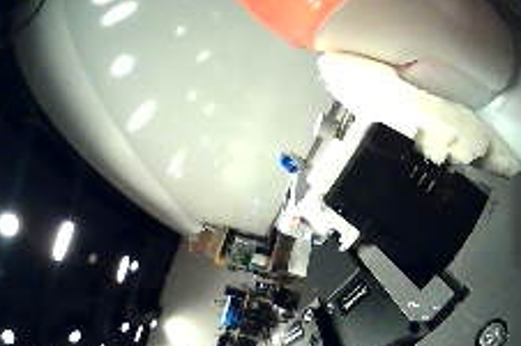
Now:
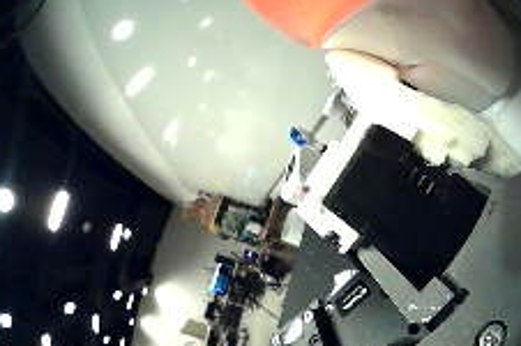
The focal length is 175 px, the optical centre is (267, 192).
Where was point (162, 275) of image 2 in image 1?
[171, 308]
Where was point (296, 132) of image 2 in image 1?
[288, 159]
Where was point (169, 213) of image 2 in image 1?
[176, 247]
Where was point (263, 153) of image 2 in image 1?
[263, 182]
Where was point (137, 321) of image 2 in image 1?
out of view
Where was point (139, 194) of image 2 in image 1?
[146, 227]
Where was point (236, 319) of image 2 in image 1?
out of view
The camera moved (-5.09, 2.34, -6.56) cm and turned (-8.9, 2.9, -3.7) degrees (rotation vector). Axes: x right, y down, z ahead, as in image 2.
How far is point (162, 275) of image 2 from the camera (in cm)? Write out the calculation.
In image 1: (171, 308)
Lens distortion: too large to triangulate
Depth by eye ≈ 516.4 cm
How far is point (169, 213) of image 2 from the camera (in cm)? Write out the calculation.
In image 1: (176, 247)
Lens distortion: too large to triangulate
Depth by eye ≈ 609.8 cm
